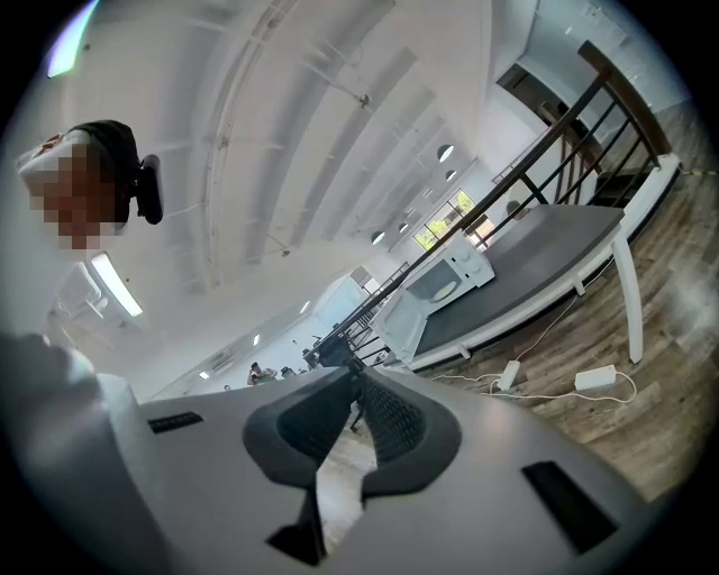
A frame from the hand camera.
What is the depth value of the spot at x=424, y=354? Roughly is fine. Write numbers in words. seventy-three centimetres
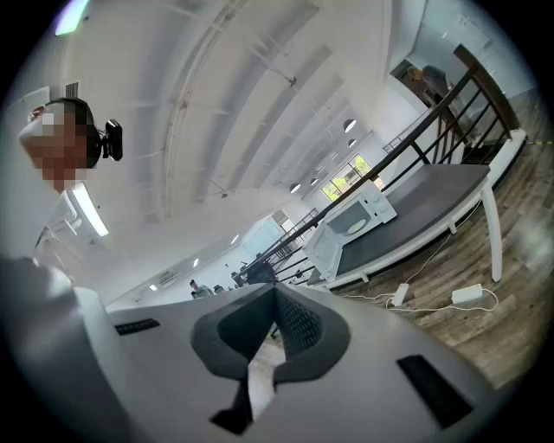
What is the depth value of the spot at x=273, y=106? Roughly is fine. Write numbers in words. three hundred eight centimetres
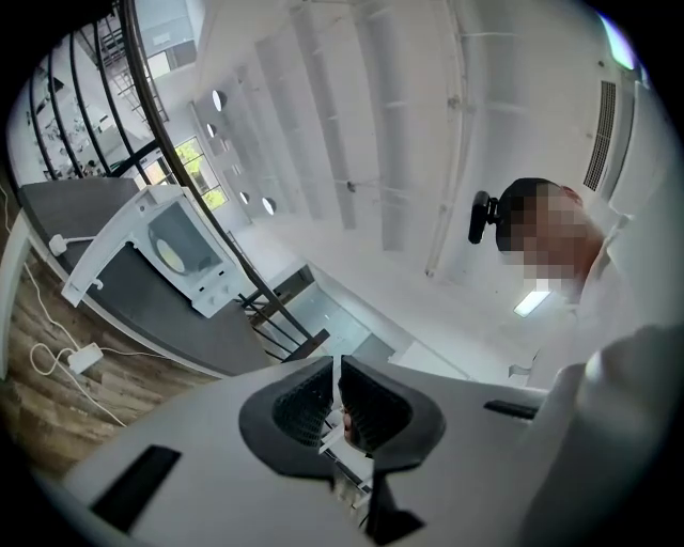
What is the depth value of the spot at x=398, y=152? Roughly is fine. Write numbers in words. two hundred seventeen centimetres
